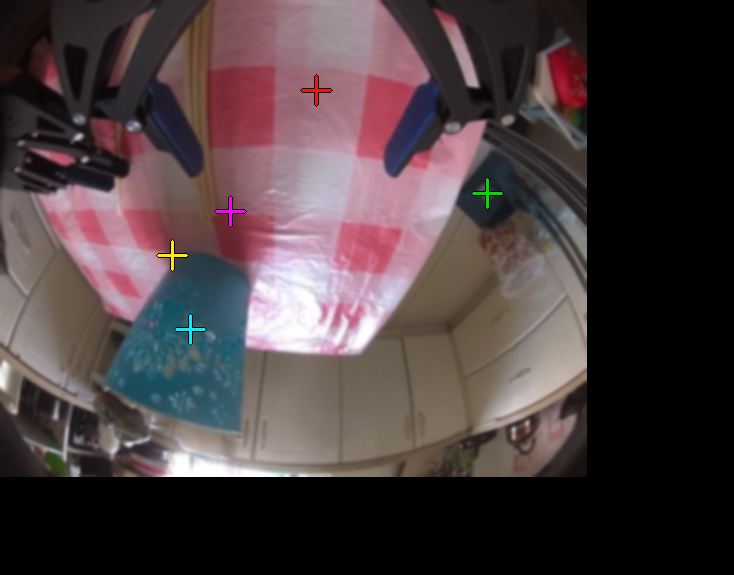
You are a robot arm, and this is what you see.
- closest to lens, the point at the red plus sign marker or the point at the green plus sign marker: the point at the red plus sign marker
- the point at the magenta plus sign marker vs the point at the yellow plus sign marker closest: the point at the magenta plus sign marker
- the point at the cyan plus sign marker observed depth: 15.1 cm
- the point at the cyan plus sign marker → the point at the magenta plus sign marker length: 10.1 cm
